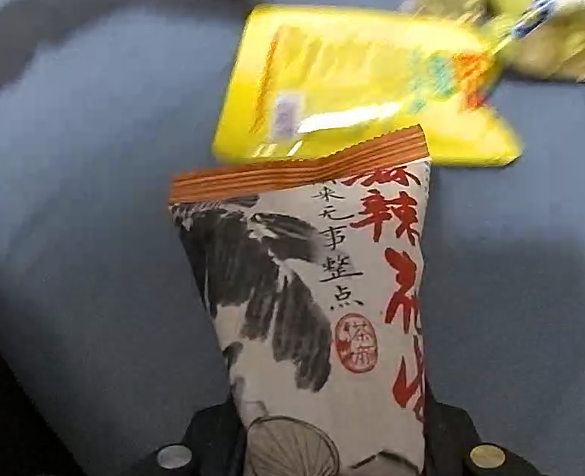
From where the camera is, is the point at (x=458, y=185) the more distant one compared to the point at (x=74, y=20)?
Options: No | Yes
No
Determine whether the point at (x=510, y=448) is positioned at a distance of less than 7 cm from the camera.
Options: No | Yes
No
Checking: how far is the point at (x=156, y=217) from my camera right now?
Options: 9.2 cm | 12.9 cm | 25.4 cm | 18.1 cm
18.1 cm
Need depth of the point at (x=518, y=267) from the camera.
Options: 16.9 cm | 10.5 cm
16.9 cm
